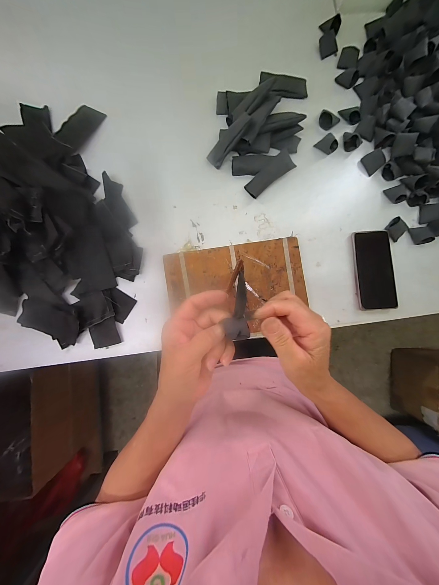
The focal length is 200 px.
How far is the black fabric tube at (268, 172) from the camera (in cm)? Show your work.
Edges: (246, 191), (290, 157)
Actual size across the line of sight ≈ 11.4 cm
Size in the image = √((290 - 246)² + (191 - 157)²) = 56 px
Depth = focal length · actual size / size in the image = 200 · 11.4 / 56 = 40.7 cm
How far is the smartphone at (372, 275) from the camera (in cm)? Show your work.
Edges: (369, 231), (378, 309)
Actual size across the line of sight ≈ 16.1 cm
Size in the image = √((378 - 369)² + (309 - 231)²) = 79 px
Depth = focal length · actual size / size in the image = 200 · 16.1 / 79 = 40.8 cm
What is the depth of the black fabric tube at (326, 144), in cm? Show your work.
Edges: (317, 149), (333, 135)
Actual size across the line of sight ≈ 4.6 cm
Size in the image = √((333 - 317)² + (149 - 135)²) = 21 px
Depth = focal length · actual size / size in the image = 200 · 4.6 / 21 = 43.8 cm
